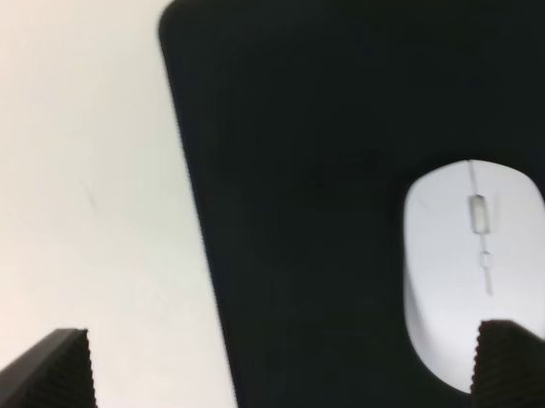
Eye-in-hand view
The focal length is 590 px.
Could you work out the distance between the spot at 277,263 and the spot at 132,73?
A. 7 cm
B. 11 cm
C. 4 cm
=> B. 11 cm
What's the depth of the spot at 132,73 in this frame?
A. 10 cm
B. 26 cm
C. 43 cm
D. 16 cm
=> B. 26 cm
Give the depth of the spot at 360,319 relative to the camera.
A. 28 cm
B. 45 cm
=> A. 28 cm
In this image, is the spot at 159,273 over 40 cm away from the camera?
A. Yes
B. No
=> B. No
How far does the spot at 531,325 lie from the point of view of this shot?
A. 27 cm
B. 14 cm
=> A. 27 cm
